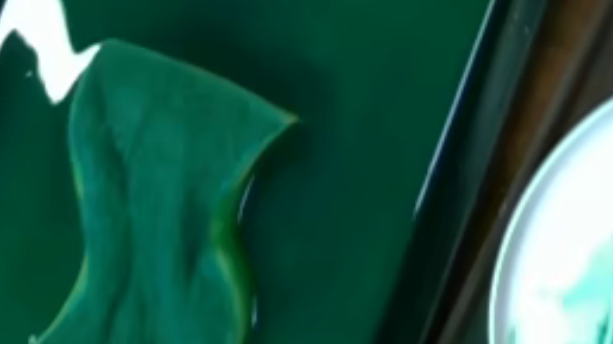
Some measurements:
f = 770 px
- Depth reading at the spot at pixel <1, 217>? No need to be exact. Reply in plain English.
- The camera is separated from the spot at pixel <1, 217> by 286 millimetres.
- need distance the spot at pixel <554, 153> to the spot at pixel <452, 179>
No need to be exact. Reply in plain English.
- A string stretched from the spot at pixel <554, 153> to the spot at pixel <452, 179> would measure 37 millimetres.
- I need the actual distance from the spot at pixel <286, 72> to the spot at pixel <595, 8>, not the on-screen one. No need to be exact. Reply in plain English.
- The straight-line distance between the spot at pixel <286, 72> and the spot at pixel <595, 8> is 115 millimetres.
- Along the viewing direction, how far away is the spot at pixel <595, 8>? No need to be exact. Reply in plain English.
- The spot at pixel <595, 8> lies at roughly 282 millimetres from the camera.
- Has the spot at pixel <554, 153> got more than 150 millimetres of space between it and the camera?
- Yes
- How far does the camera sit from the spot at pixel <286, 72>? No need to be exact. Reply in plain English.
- The z-distance from the camera to the spot at pixel <286, 72> is 286 millimetres.
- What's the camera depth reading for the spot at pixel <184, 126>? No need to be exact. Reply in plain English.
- The spot at pixel <184, 126> appears at a camera distance of 256 millimetres.
